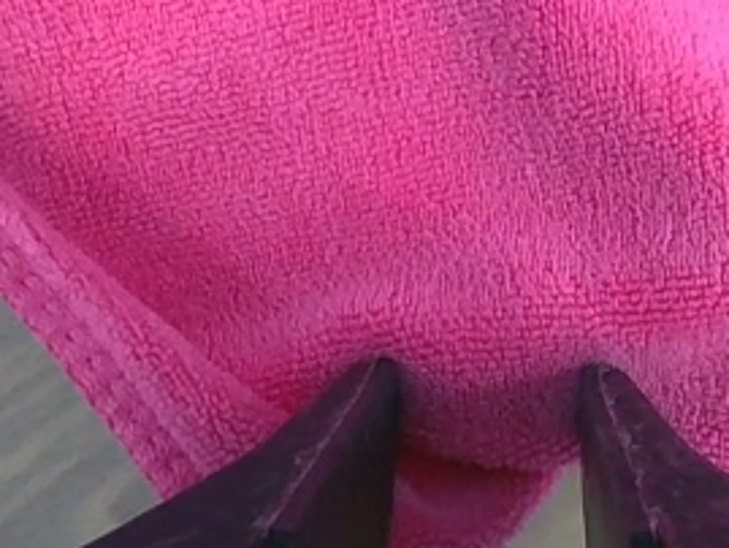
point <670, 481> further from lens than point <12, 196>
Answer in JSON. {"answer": false}
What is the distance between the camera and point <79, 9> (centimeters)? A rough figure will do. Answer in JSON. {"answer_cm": 14}
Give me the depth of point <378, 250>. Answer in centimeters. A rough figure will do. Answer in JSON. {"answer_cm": 15}
